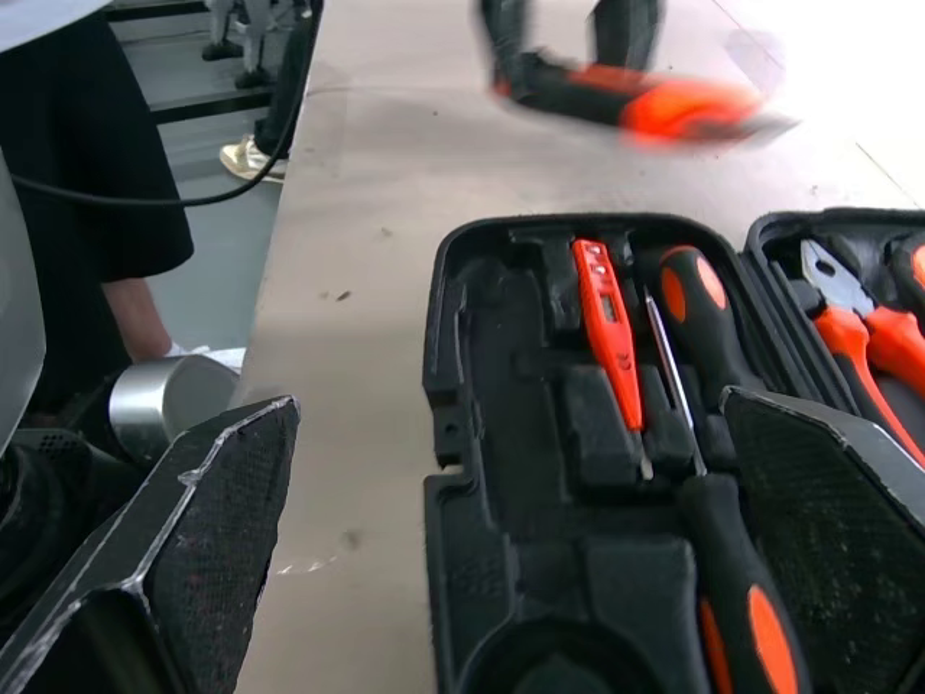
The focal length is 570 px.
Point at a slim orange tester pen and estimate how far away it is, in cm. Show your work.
Pixel: (607, 326)
Edges: (600, 363), (635, 354)
Size in pixels = sqrt((635 - 600)^2 + (363 - 354)^2) = 36 px
Actual size: about 1.5 cm
Distance from the camera = focal length * actual size / size in pixels = 570 * 1.5 / 36 = 23.8 cm
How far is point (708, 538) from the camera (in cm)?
18.0
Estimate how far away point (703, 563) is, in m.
0.176
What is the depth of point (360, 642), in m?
0.176
